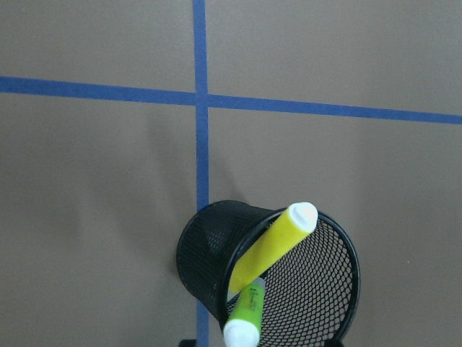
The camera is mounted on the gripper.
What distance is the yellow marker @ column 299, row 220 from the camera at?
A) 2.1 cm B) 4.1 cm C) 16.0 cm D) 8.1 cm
C

